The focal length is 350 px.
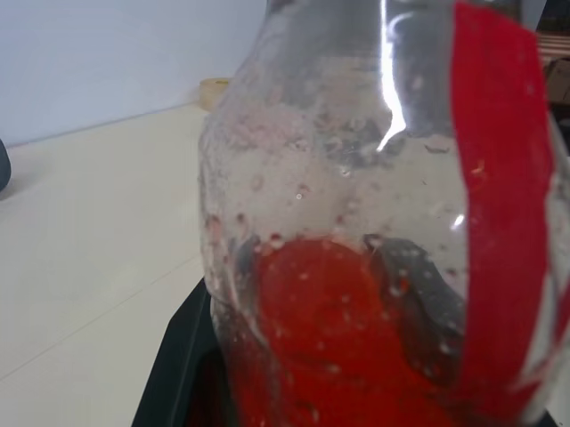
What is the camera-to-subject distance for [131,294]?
27.3 cm

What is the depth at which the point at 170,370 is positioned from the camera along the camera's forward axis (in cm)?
6.2

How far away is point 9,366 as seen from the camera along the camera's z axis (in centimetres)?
22.1

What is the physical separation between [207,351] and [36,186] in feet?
1.48

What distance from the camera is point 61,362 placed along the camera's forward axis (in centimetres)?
22.3

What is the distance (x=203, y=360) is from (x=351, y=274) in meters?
0.06

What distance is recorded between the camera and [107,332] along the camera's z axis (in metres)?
0.24

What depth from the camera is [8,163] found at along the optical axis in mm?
389

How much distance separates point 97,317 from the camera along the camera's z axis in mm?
254

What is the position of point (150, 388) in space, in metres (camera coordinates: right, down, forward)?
(-0.024, 0.030, 0.060)

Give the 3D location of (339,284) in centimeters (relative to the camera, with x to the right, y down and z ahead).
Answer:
(1.5, 2.0, 9.9)

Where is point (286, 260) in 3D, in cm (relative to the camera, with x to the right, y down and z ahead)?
(0.0, 1.2, 9.2)

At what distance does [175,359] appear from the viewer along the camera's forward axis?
2.52 inches

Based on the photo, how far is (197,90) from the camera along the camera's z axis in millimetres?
722
